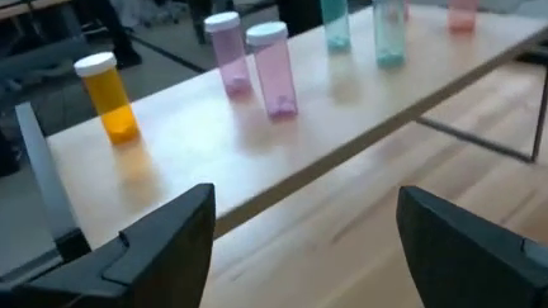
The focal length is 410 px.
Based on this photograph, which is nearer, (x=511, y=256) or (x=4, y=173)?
(x=511, y=256)

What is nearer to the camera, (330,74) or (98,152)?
(98,152)

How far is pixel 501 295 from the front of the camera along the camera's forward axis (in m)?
0.067

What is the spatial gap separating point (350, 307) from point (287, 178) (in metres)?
0.153

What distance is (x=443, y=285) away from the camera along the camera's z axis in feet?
0.280

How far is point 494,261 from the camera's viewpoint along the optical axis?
0.226 feet

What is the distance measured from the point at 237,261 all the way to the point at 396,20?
249 millimetres

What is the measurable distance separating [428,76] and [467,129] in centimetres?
23.3

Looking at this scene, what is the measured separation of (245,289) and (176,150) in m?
0.152

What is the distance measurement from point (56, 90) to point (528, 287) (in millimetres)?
3424

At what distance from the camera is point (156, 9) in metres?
4.074

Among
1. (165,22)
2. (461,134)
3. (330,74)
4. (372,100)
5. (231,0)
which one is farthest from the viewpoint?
(165,22)

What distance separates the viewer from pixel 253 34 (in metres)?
0.256

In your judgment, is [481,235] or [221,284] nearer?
[481,235]

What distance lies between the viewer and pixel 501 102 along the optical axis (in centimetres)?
53.0

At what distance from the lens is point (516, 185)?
0.398 meters

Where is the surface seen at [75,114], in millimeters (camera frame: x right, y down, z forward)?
(-1262, -251, 2599)

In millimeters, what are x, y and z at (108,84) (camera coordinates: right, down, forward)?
(-113, -48, 278)

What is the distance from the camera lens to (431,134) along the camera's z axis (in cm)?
49.9

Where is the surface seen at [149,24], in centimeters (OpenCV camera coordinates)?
(-127.7, -132.3, 413.4)

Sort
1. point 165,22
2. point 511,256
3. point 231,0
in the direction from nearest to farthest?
1. point 511,256
2. point 231,0
3. point 165,22

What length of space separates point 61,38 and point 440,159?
2.740 meters

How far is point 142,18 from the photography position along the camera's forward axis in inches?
157.02
